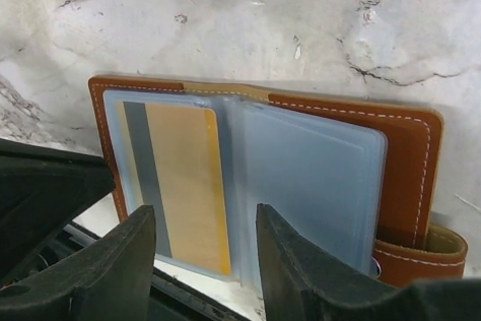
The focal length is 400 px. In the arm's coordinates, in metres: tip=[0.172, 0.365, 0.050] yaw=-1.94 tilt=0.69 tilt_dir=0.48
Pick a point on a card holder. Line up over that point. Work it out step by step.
Card holder: pixel (199, 157)
Where the gripper would land: (237, 185)
Gap right in the picture ≈ -0.017 m
Gap up in the picture ≈ 0.010 m
Picture right, in the arm's axes = (cos(yaw), sin(yaw)) = (cos(-1.94), sin(-1.94)) = (-0.361, -0.933)
Picture up, in the arm's axes = (-sin(yaw), cos(yaw)) = (0.933, -0.361)
Move = gap right × picture right + gap up × picture up = -0.017 × (-0.361, -0.933) + 0.010 × (0.933, -0.361) = (0.015, 0.012) m
Target = tip + move = (0.172, 0.365) + (0.015, 0.012) = (0.187, 0.377) m
Length of the move = √(0.015² + 0.012²) = 0.019 m
Lined up already (within 0.02 m)? 0.019 < 0.02, so yes
